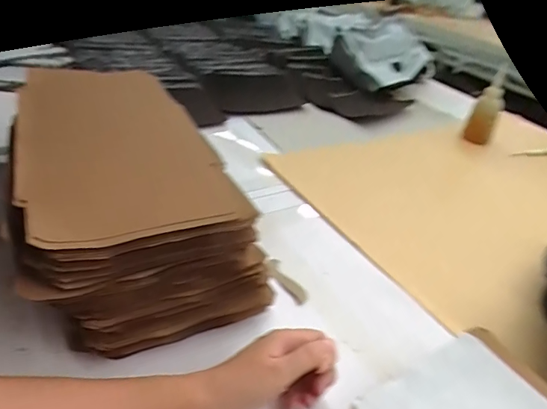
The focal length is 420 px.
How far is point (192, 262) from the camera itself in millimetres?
380

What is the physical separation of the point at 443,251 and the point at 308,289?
2.106 feet

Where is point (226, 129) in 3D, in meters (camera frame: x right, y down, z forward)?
(-0.096, -0.152, 0.856)

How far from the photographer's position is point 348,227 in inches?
38.40

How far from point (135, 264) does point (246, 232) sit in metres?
0.102

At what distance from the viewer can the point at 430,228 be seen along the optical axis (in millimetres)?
1027

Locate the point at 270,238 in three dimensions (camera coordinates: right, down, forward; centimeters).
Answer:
(-0.3, 4.5, 55.5)

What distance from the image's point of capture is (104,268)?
0.339 metres

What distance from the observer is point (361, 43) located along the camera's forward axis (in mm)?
1175

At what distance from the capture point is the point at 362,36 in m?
1.175

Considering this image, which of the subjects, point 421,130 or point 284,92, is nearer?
point 421,130

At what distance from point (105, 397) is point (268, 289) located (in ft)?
0.632

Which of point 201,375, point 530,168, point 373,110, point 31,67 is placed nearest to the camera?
point 201,375

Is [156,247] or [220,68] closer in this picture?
[156,247]

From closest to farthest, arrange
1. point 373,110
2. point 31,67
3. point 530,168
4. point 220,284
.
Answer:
1. point 220,284
2. point 31,67
3. point 530,168
4. point 373,110

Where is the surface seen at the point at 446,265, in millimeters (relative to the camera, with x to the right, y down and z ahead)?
(424, 149, 1036)

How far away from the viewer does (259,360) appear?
0.348 m

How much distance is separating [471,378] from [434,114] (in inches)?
31.21

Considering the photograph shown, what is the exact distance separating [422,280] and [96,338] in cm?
83.0

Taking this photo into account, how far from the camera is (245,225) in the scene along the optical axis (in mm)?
388

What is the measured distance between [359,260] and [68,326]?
37.5 cm

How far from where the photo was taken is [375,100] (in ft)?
3.590
